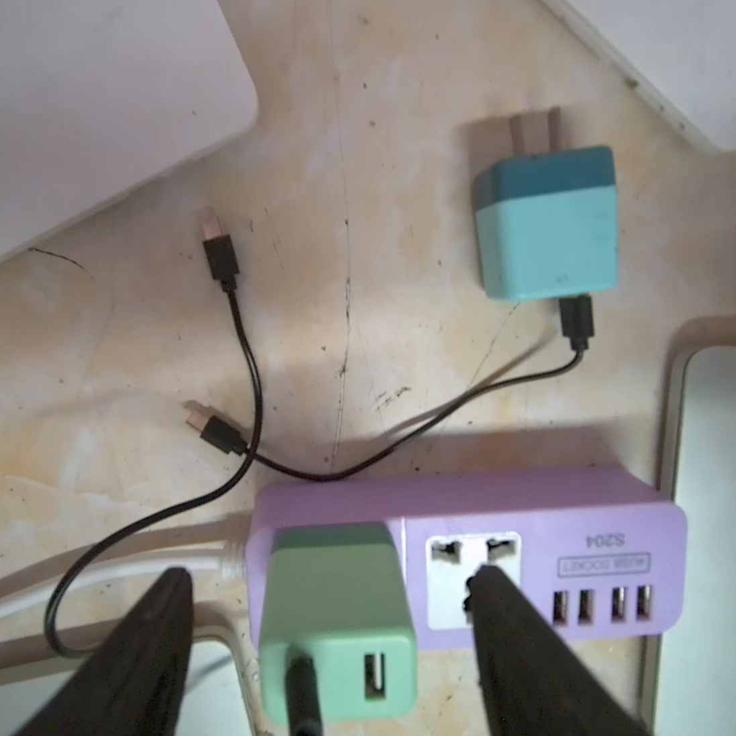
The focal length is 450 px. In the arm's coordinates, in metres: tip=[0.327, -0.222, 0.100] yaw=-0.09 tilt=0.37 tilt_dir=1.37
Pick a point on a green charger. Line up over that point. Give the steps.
Green charger: pixel (334, 620)
Going straight down, the gripper lands at: (317, 442)
Error right in the picture ≈ 0.003 m
Error up in the picture ≈ -0.018 m
Picture right, in the arm's axes = (cos(yaw), sin(yaw)) = (cos(-0.09), sin(-0.09)) = (0.996, -0.090)
Picture up, in the arm's axes = (-sin(yaw), cos(yaw)) = (0.090, 0.996)
Move = error right × picture right + error up × picture up = 0.003 × (0.996, -0.090) + (-0.018) × (0.090, 0.996) = (0.001, -0.018) m
Target = tip + move = (0.327, -0.222) + (0.001, -0.018) = (0.328, -0.240) m
Distance to move = √(0.001² + (-0.018)²) = 0.018 m
Already lined up (within 0.02 m)? 0.018 < 0.02, so yes
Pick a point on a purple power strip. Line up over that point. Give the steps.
Purple power strip: pixel (586, 530)
Going straight down, the gripper lands at: (317, 442)
Error right in the picture ≈ 0.094 m
Error up in the picture ≈ -0.021 m
Picture right, in the arm's axes = (cos(yaw), sin(yaw)) = (cos(-0.09), sin(-0.09)) = (0.996, -0.090)
Picture up, in the arm's axes = (-sin(yaw), cos(yaw)) = (0.090, 0.996)
Move = error right × picture right + error up × picture up = 0.094 × (0.996, -0.090) + (-0.021) × (0.090, 0.996) = (0.092, -0.029) m
Target = tip + move = (0.327, -0.222) + (0.092, -0.029) = (0.419, -0.251) m
Distance to move = √(0.092² + (-0.029)²) = 0.096 m
Already lined up (within 0.02 m)? 0.096 ≥ 0.02, so no
